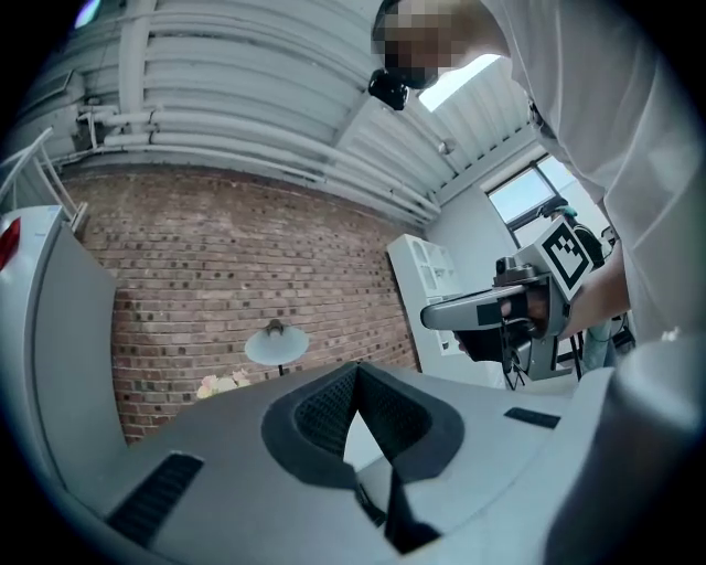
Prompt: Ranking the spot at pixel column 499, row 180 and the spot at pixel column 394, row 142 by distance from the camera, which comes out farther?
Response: the spot at pixel column 499, row 180

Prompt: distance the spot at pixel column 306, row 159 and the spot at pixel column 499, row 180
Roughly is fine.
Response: 9 ft

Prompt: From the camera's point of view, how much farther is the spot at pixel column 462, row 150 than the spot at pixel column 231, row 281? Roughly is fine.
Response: 3 ft

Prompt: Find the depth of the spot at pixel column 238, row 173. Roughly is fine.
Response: 4 ft

